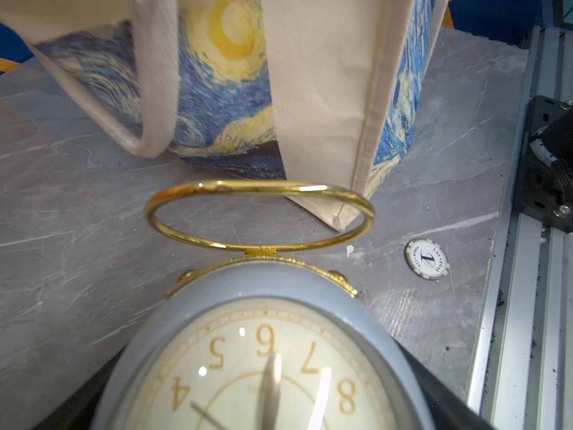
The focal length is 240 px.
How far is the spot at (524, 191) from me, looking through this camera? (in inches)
approximately 11.4 in
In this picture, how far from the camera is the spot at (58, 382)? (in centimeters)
approximately 17.9 cm
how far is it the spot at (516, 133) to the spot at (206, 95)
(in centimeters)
approximately 40.3 cm
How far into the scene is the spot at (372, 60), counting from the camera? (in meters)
approximately 0.125 m
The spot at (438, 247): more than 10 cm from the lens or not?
yes
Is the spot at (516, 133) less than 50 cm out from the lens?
yes
